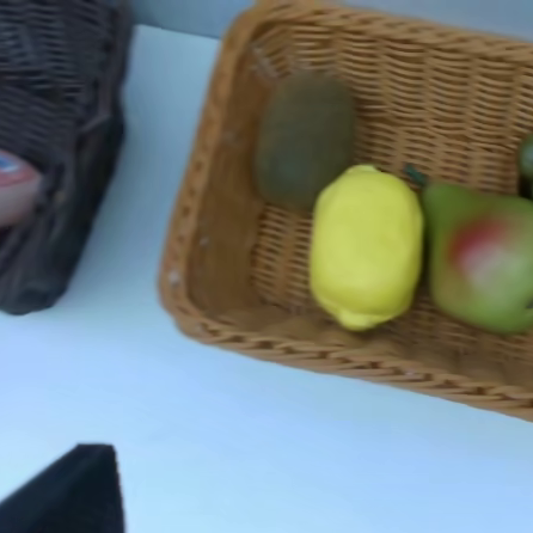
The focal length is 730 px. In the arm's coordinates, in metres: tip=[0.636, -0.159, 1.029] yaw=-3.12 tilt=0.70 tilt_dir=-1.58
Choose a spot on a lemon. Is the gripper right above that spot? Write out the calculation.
Lemon: pixel (369, 221)
Where the gripper would land: (332, 503)
Gap right in the picture ≈ 0.017 m
Gap up in the picture ≈ 0.138 m
Picture right, in the arm's axes = (cos(yaw), sin(yaw)) = (cos(-3.12), sin(-3.12)) = (-1.000, -0.022)
Picture up, in the arm's axes = (-sin(yaw), cos(yaw)) = (0.022, -1.000)
Move = gap right × picture right + gap up × picture up = 0.017 × (-1.000, -0.022) + 0.138 × (0.022, -1.000) = (-0.014, -0.138) m
Goal = tip + move = (0.636, -0.159) + (-0.014, -0.138) = (0.622, -0.297) m
Distance to move = √((-0.014)² + (-0.138)²) = 0.139 m
Lined up (within 0.02 m)? 0.139 ≥ 0.02, so no
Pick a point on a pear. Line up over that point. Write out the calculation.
Pear: pixel (497, 256)
Where the gripper would land: (332, 503)
Gap right in the picture ≈ 0.083 m
Gap up in the picture ≈ 0.119 m
Picture right, in the arm's axes = (cos(yaw), sin(yaw)) = (cos(-3.12), sin(-3.12)) = (-1.000, -0.022)
Picture up, in the arm's axes = (-sin(yaw), cos(yaw)) = (0.022, -1.000)
Move = gap right × picture right + gap up × picture up = 0.083 × (-1.000, -0.022) + 0.119 × (0.022, -1.000) = (-0.080, -0.121) m
Goal = tip + move = (0.636, -0.159) + (-0.080, -0.121) = (0.556, -0.280) m
Distance to move = √((-0.080)² + (-0.121)²) = 0.145 m
Already lined up (within 0.02 m)? 0.145 ≥ 0.02, so no
